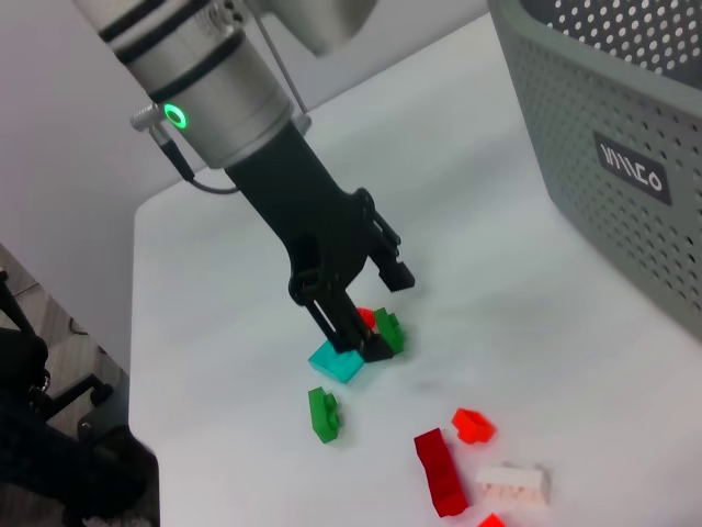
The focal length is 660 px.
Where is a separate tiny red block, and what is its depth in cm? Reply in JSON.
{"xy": [474, 427], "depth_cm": 34.2}
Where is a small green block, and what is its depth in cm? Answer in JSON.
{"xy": [323, 403], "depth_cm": 39.8}
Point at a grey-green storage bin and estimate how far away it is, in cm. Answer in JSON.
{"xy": [606, 74], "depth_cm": 26.9}
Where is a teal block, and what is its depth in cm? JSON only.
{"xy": [340, 367], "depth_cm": 42.2}
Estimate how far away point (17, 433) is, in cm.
131.0
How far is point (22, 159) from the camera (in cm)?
73.9
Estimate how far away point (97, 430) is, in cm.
162.6
